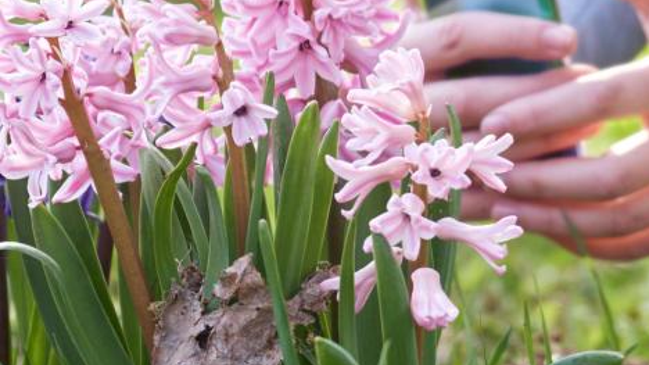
**wondering how long the pink flower bell at (481, 238) is
[mm]**
25mm.

**Along whichever side is longest, how long is the hyacinth flower cluster at (416, 182) in mm?**
85mm.

**I'm about to grab the hyacinth flower cluster at (416, 182). How wide is it in mm?**
55mm.

**Could you estimate how far the hyacinth flower cluster at (416, 182) is from the camera in mm?**
682mm.

**distance from camera to the hyacinth leaf at (58, 325) in mm?**
756mm.

**Estimate the distance between the camera and the pink flower bell at (481, 238). [mm]**
686mm.

